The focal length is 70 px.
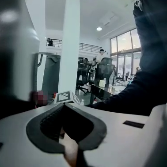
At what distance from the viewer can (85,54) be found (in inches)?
284.08

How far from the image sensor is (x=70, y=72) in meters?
0.82

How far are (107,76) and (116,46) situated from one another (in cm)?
638.1

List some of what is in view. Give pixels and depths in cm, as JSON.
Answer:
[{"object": "white column", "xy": [70, 43], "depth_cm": 72.7}]

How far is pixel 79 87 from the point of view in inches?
95.45

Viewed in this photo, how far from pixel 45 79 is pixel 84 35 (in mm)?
7549

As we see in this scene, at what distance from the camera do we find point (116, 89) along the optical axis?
111.8 centimetres

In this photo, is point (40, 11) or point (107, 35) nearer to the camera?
point (40, 11)

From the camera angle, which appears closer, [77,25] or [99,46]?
[77,25]

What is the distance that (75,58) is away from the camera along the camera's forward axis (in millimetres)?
804

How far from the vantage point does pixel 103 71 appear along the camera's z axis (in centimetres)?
177.1

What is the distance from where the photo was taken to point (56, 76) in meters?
1.18

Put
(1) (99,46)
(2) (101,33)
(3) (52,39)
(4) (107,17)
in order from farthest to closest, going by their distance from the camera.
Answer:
(1) (99,46) > (2) (101,33) > (3) (52,39) > (4) (107,17)

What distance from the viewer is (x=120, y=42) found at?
5.76 metres

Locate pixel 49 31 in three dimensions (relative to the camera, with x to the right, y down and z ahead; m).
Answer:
(-3.144, -5.197, 4.819)

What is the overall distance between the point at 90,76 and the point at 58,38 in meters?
6.11

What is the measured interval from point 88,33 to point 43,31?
5.71 meters

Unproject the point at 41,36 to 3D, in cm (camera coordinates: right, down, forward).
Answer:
(-178.1, -209.3, 210.4)
